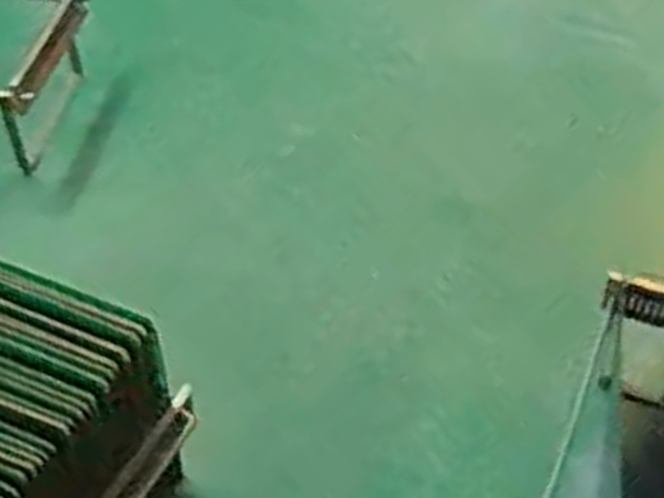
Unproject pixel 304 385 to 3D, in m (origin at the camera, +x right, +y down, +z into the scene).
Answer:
(-0.049, 0.249, 1.933)

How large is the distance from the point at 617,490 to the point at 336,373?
0.540 meters

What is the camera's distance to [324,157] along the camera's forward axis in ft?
8.593

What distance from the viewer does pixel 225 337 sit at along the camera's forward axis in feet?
6.485

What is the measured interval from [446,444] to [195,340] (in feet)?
1.628

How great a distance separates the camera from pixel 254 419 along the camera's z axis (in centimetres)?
189.7

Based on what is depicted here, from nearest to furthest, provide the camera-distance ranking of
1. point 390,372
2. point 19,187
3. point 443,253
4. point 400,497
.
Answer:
point 400,497 < point 390,372 < point 443,253 < point 19,187

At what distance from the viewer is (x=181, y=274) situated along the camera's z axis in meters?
2.379

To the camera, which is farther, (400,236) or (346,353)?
(400,236)

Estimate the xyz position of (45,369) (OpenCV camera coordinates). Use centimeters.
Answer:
(-42.9, 18.2, 161.4)

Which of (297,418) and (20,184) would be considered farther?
(20,184)

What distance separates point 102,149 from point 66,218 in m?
0.218

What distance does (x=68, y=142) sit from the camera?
8.669ft

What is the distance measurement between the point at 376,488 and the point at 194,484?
32.0cm

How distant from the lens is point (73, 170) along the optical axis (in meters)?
2.603

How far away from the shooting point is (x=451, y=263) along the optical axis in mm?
2302

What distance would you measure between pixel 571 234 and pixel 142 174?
1.032 meters

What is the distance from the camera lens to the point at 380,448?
186.1 cm

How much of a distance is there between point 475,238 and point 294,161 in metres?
0.496

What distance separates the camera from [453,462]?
1.834 metres

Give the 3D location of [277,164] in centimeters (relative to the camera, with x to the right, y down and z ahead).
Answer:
(-12.8, -20.1, 258.2)

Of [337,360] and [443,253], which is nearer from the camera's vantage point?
[337,360]

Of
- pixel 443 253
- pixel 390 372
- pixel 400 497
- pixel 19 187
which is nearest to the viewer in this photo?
pixel 400 497
